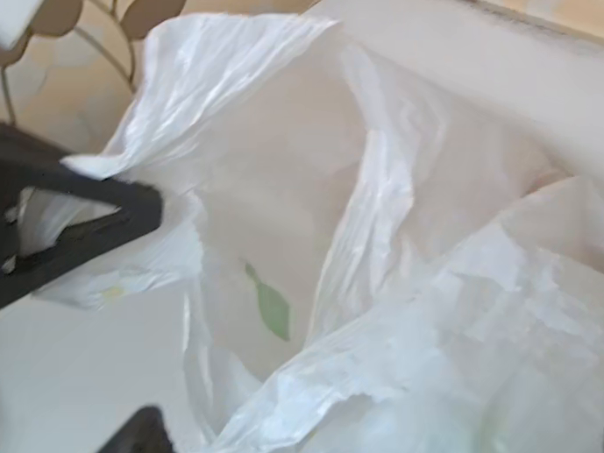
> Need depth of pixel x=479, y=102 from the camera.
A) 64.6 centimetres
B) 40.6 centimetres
A
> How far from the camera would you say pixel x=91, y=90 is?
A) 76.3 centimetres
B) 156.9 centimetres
A
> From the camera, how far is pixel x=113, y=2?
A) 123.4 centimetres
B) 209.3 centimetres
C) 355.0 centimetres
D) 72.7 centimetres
D
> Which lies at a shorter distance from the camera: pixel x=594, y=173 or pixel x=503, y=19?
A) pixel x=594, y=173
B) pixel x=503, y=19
A
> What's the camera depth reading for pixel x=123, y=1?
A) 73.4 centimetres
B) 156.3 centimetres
A
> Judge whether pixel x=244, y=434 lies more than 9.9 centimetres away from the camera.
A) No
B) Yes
B
